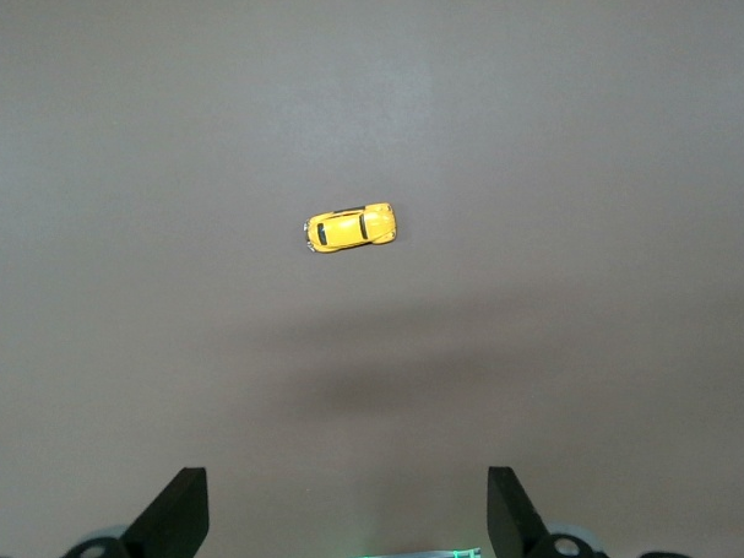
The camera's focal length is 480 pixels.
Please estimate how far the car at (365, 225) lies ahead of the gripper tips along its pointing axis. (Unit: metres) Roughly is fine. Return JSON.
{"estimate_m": 0.40}
